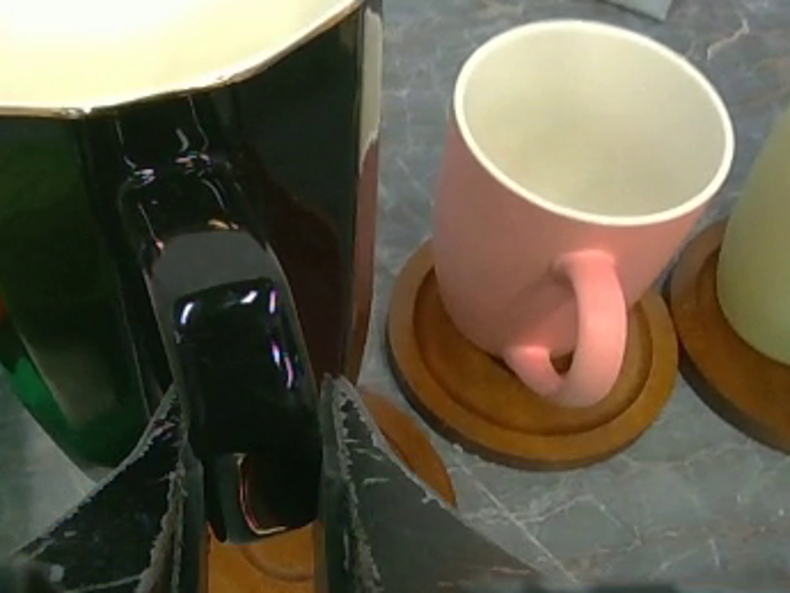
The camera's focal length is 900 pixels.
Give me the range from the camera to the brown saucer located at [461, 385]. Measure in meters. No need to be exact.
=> 0.33 m.
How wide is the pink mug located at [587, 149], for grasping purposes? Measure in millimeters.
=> 74 mm.
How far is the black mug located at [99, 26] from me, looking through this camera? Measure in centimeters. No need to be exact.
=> 14 cm.
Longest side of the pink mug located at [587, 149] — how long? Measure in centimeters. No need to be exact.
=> 12 cm.
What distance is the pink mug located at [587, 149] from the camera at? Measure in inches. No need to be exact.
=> 12 in.
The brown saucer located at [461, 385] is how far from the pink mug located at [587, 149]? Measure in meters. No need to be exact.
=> 0.09 m.
